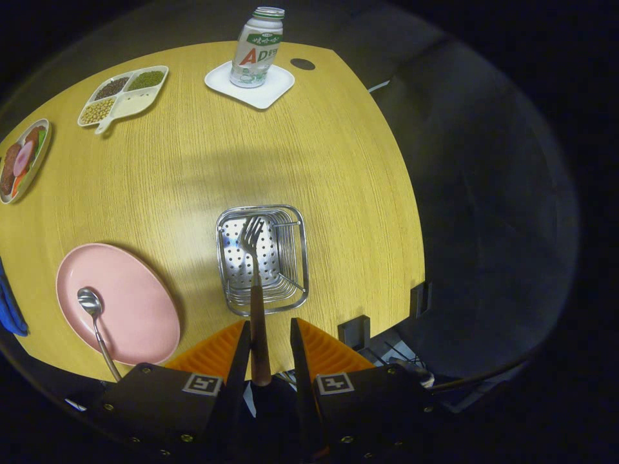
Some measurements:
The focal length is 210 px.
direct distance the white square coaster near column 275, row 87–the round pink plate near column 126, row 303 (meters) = 0.466
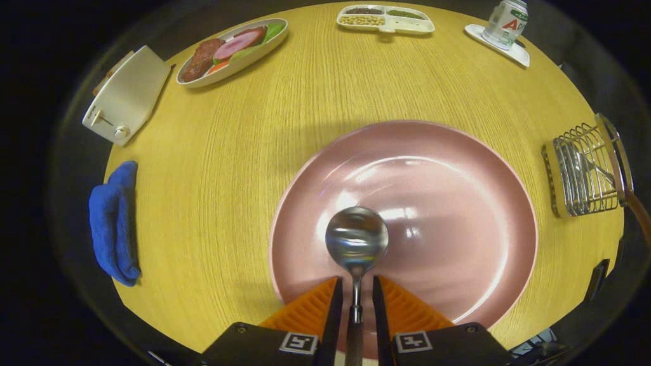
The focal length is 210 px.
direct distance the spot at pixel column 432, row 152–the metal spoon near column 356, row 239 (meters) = 0.096
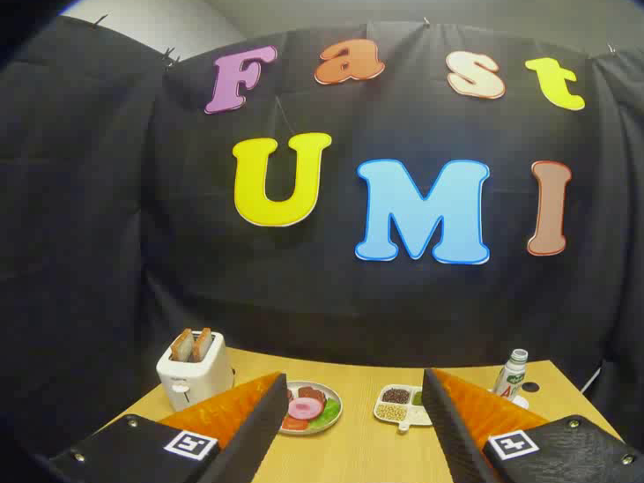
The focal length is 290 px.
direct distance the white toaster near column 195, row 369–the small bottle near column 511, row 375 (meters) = 0.651
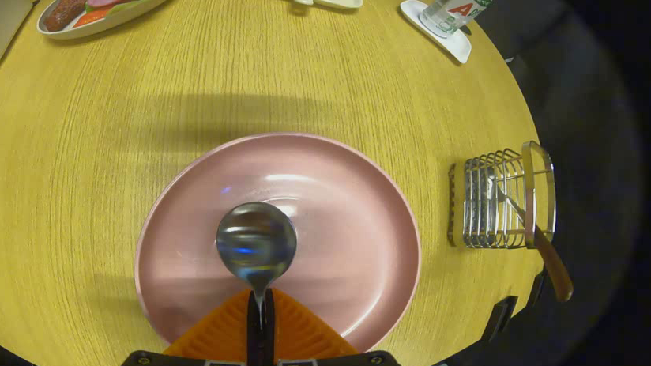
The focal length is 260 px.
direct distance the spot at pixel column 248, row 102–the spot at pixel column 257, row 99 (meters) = 0.008
